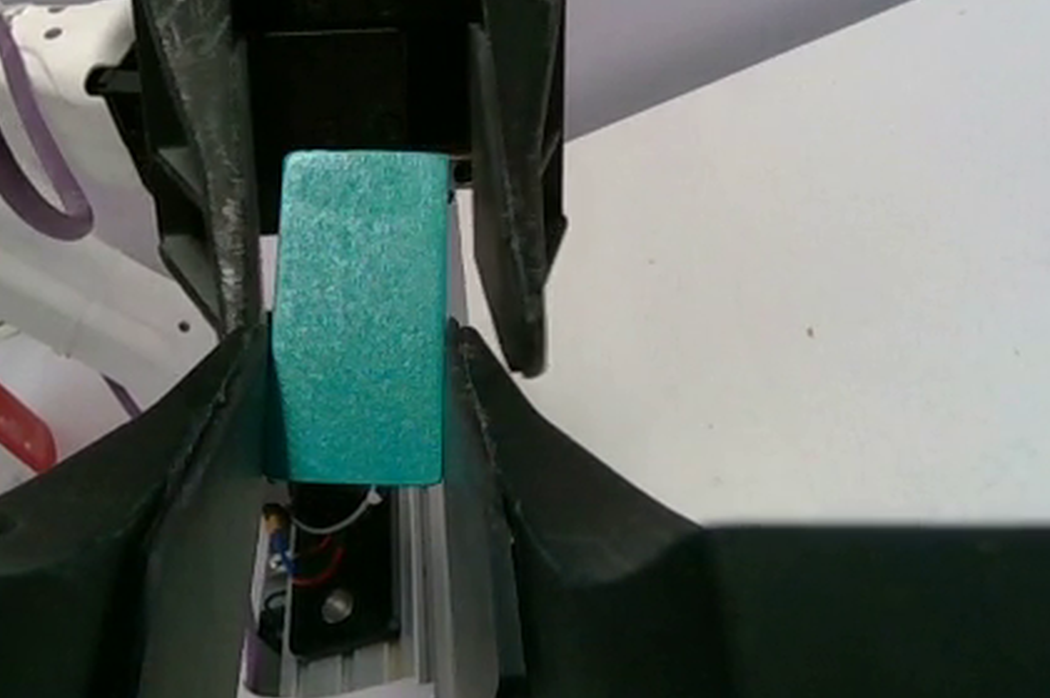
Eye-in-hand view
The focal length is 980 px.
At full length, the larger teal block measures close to 49 mm.
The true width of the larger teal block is 25 mm.
